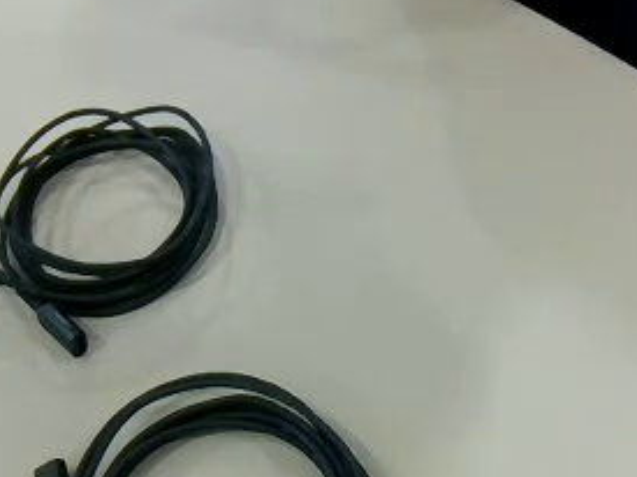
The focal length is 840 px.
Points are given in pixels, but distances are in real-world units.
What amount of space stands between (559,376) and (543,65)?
0.225 metres

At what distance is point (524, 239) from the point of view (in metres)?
0.456

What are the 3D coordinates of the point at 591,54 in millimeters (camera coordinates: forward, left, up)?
(537, -180, 127)

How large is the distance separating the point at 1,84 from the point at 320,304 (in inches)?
12.07

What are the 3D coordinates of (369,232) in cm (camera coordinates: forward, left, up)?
(46.7, -2.8, 0.3)

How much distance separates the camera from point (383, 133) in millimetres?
510

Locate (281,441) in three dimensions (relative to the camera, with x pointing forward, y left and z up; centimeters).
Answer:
(40.0, 1.8, -9.8)

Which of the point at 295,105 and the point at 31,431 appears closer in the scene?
the point at 31,431

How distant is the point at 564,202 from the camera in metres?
0.468

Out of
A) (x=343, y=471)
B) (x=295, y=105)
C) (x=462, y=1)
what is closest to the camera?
(x=343, y=471)

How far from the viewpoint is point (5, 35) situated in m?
0.614

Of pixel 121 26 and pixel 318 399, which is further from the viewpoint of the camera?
pixel 121 26

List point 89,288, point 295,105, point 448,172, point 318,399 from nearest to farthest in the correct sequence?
1. point 318,399
2. point 89,288
3. point 448,172
4. point 295,105

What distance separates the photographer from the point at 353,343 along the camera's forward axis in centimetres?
42.8

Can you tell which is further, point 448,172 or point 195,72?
point 195,72

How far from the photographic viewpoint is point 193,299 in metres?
0.454

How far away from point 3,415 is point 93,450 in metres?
0.073

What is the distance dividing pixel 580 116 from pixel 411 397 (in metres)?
0.218

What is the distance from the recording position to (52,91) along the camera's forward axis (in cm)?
56.7

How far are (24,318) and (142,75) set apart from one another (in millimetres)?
194

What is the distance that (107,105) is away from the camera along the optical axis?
55.1 centimetres

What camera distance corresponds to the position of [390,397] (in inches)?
16.07

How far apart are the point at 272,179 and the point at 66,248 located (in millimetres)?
128
